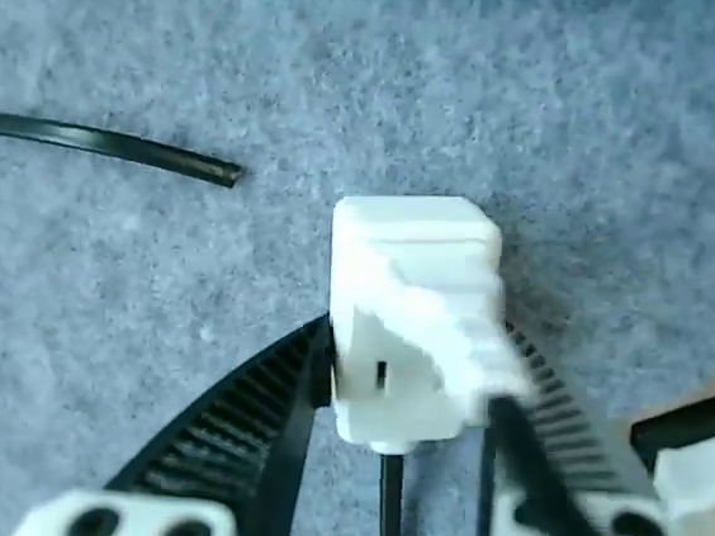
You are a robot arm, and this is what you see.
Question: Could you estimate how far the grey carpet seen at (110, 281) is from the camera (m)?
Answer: ~0.128 meters

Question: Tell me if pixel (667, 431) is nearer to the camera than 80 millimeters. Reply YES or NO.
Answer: NO

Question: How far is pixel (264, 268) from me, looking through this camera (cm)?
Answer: ~12.1 centimeters

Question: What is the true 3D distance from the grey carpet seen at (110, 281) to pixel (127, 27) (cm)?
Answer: ~5.4 centimeters

